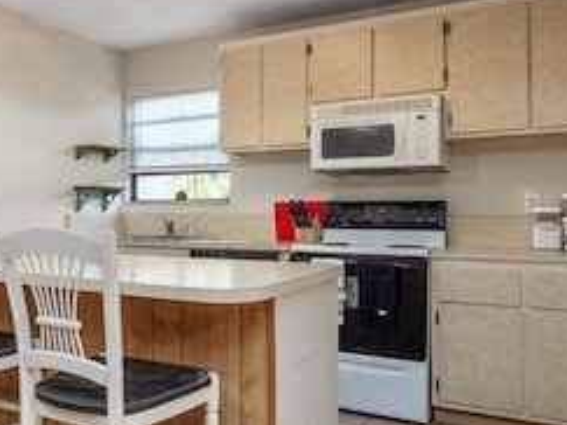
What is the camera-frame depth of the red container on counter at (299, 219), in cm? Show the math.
Edge pixels: (273, 220), (325, 220)
True span across the line of sight ≈ 37.1 cm
Span in the image = 325 − 273 = 52 px
Focal length ≈ 600 px
Depth = focal length × true span / span in the image = 600 × 37.1 / 52 = 428.1 cm
